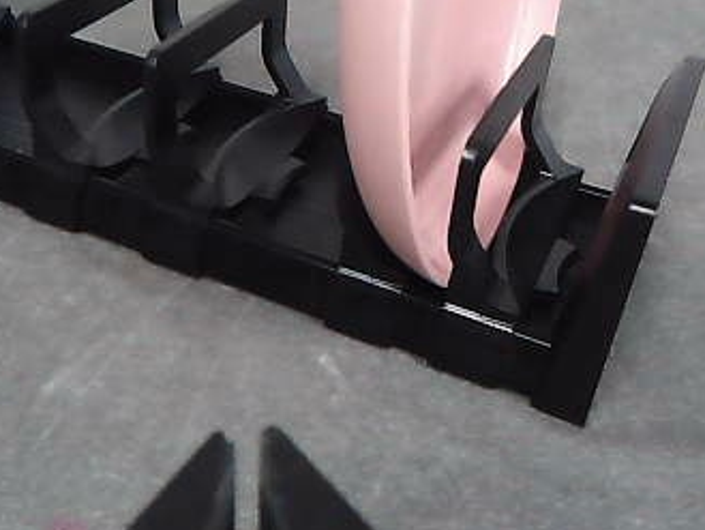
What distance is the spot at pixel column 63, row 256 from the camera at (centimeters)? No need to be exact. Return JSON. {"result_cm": 34}
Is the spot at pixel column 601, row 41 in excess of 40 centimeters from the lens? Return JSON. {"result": true}
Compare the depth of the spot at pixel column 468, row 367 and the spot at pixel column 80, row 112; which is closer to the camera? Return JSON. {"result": "spot at pixel column 468, row 367"}
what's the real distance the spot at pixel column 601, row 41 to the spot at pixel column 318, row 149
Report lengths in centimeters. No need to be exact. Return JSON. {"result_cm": 24}
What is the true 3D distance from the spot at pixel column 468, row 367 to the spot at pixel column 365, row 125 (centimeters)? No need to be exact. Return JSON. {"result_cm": 10}
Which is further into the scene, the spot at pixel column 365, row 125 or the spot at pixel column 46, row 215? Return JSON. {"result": "spot at pixel column 46, row 215"}
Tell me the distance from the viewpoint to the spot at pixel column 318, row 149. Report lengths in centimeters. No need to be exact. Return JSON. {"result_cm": 41}
